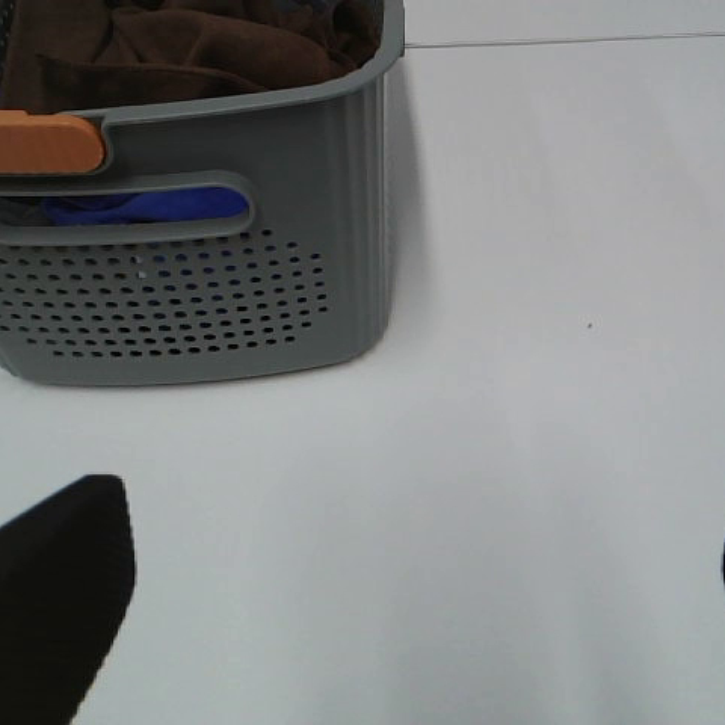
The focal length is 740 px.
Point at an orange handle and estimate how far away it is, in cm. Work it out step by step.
Location: (26, 144)
Edges: (27, 174), (29, 113)
Size in the image = √((29 − 27)² + (174 − 113)²) = 61 px
True size ≈ 2.4 cm
Distance from the camera = focal length × true size / size in the image = 740 × 2.4 / 61 = 29.1 cm
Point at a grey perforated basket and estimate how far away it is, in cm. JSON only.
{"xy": [178, 286], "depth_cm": 37.1}
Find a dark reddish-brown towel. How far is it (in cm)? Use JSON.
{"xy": [207, 46], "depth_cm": 47.9}
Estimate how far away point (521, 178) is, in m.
0.571
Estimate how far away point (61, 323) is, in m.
0.387
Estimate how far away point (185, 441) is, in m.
0.417
